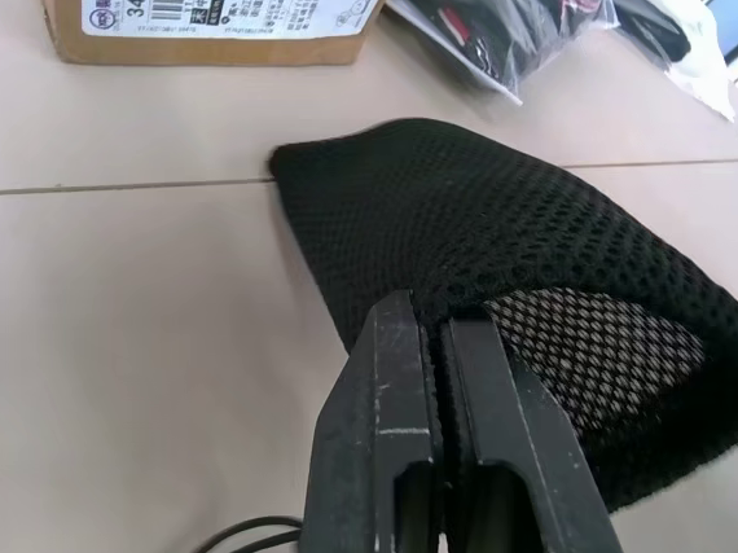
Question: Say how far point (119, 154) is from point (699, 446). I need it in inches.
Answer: 7.0 in

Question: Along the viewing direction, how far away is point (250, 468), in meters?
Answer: 0.136 m

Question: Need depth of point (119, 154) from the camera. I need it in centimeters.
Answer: 16.6 cm

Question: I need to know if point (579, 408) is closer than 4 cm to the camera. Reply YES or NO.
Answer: NO

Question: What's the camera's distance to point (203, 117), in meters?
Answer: 0.192 m

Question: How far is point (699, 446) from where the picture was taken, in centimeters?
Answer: 9.4 cm

